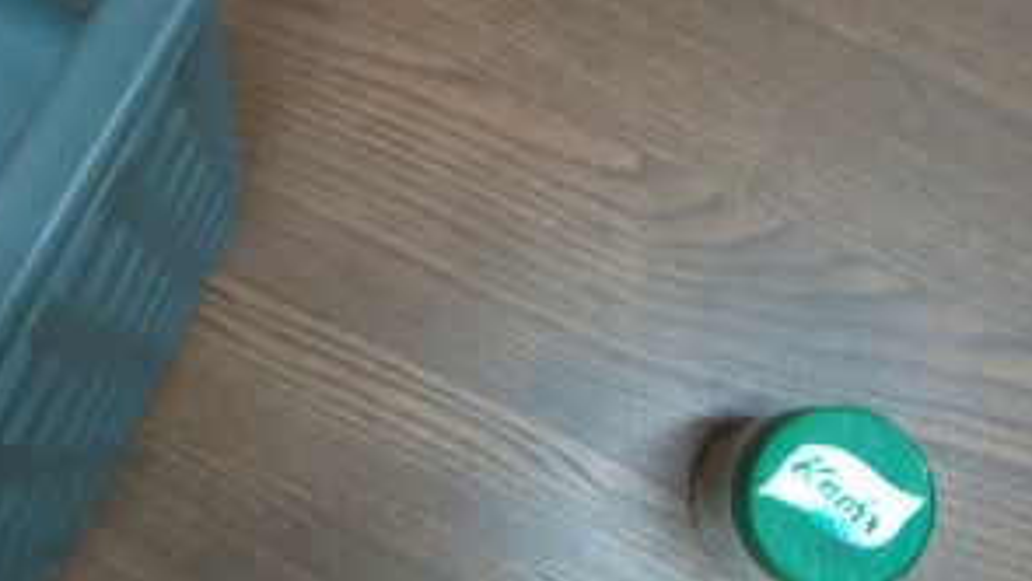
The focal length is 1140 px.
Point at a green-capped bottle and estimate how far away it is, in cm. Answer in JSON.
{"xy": [809, 495], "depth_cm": 38.7}
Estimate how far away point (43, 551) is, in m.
0.387
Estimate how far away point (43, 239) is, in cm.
19.2
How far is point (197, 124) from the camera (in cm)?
32.5
